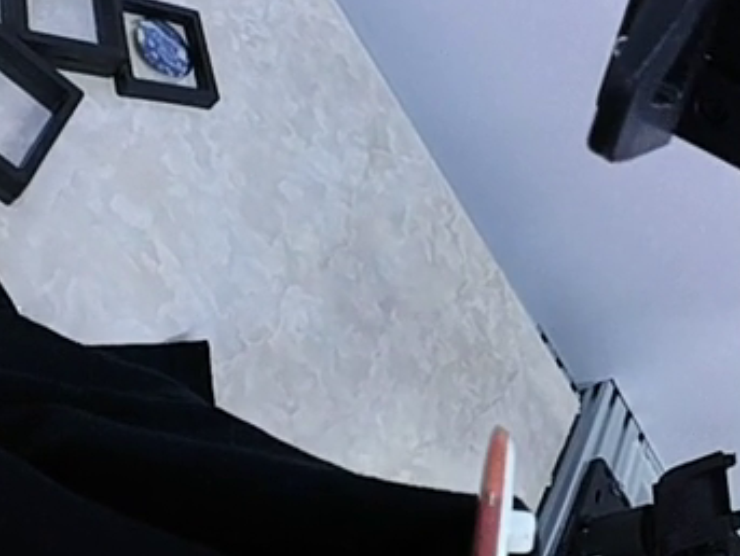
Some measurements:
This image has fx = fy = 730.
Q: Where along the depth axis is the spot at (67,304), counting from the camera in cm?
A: Approximately 33.0 cm.
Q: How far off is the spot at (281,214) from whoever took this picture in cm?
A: Looks like 46.4 cm.
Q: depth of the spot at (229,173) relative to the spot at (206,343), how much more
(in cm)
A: Roughly 6.8 cm.
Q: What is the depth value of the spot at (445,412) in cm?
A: I'd estimate 51.0 cm.
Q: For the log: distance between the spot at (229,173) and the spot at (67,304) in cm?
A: roughly 14.6 cm
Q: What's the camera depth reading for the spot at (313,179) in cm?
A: It's roughly 50.3 cm from the lens.
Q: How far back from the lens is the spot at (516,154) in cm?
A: It's roughly 66.3 cm from the lens.
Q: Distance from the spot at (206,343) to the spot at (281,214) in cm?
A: Approximately 11.8 cm.
